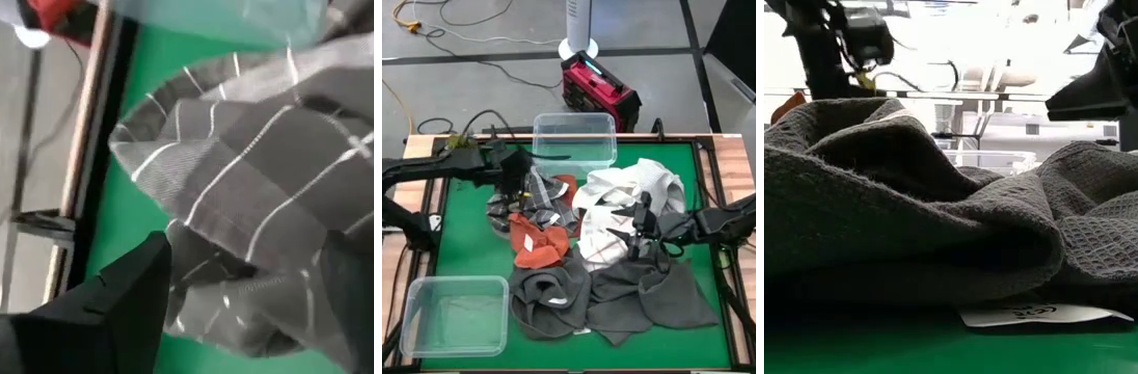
### How far back from the lens is the plaid towel at (335,135)?
Close to 13.2 centimetres.

### Which way should I jog the tool to line it up with the plaid towel at (335,135), left or right?
Right, I think.

